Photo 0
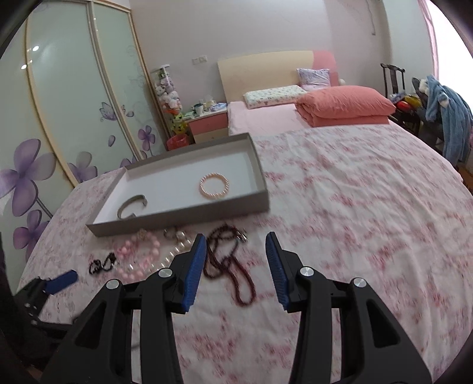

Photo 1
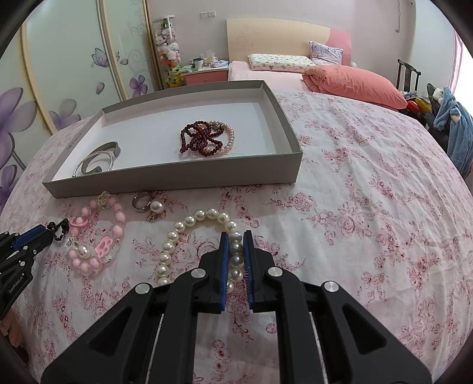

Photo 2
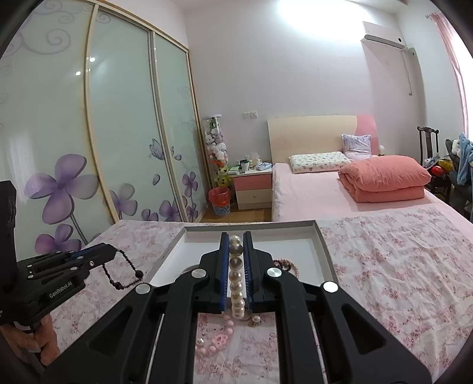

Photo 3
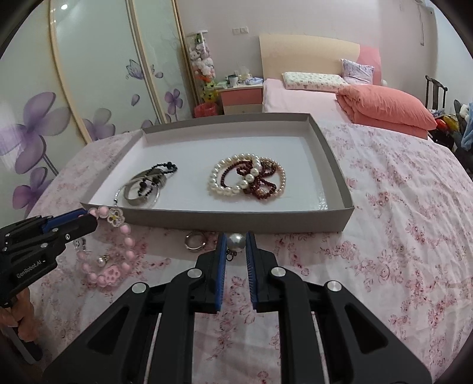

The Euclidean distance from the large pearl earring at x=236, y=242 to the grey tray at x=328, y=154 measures 15 centimetres.
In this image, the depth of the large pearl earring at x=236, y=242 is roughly 12 centimetres.
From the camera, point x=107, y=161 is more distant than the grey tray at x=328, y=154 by 14 centimetres.
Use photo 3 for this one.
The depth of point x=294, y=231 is 15 centimetres.
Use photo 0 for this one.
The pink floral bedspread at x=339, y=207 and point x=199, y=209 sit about 18 centimetres from each other.
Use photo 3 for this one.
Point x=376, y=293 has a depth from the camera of 10 centimetres.
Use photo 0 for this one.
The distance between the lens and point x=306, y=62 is 168 centimetres.
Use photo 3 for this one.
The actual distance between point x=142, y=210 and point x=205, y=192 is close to 8 centimetres.
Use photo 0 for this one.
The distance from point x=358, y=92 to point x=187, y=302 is 144 centimetres.
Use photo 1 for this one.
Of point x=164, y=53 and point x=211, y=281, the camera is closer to point x=211, y=281.
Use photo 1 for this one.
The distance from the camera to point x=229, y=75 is 142 centimetres.
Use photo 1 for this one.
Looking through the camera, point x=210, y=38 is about 149 centimetres away.
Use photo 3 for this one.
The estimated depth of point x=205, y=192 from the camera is 21 centimetres.
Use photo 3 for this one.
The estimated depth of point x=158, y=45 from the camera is 120 centimetres.
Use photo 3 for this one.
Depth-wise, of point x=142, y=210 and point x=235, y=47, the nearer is point x=142, y=210.
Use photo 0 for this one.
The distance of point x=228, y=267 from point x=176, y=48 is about 240 centimetres.
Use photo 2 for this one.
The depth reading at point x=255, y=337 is 19 centimetres.
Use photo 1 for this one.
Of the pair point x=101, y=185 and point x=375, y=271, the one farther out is point x=101, y=185.
